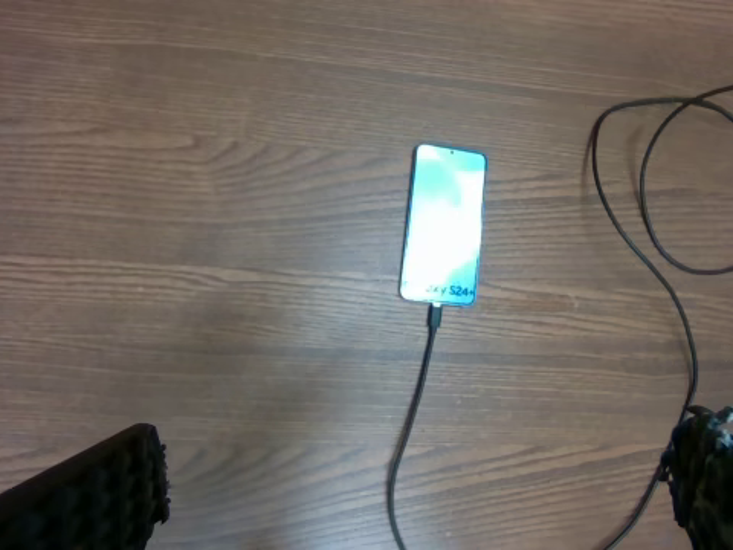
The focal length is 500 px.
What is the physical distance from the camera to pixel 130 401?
447 mm

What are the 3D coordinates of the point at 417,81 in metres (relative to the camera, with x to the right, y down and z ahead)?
(0.053, -0.199, 0.509)

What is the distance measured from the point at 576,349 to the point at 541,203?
0.156 metres

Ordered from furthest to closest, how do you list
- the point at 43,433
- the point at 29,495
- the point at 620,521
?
the point at 620,521
the point at 43,433
the point at 29,495

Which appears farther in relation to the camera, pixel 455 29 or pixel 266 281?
pixel 455 29

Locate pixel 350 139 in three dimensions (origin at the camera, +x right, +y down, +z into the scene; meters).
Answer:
(-0.015, -0.134, 0.494)

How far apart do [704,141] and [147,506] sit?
0.655 meters

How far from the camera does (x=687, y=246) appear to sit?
526mm

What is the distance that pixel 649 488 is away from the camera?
1.615 ft

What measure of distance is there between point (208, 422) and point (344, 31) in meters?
0.400

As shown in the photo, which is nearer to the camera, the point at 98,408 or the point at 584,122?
the point at 98,408

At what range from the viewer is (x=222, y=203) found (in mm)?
473

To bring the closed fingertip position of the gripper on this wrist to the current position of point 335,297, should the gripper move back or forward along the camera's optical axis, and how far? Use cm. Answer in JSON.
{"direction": "forward", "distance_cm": 38.1}

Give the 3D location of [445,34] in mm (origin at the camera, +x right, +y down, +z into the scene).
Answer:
(84, -254, 519)

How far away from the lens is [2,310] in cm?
44.4

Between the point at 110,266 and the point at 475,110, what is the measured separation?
0.383 meters

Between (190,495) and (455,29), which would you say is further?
(455,29)

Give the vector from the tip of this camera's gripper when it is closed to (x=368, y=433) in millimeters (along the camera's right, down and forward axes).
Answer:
(-4, 115, 372)

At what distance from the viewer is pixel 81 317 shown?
0.450 meters

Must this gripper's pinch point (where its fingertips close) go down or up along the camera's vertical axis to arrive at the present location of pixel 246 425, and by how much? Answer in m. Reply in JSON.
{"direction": "down", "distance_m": 0.102}

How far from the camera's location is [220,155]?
1.568 feet

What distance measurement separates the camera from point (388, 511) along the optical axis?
1.512ft

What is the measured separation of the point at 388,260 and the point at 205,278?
0.170 metres

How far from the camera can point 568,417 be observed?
0.491 m

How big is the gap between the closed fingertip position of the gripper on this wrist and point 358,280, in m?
0.386

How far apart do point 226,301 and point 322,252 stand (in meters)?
0.099

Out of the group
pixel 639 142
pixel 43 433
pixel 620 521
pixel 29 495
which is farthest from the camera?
pixel 639 142
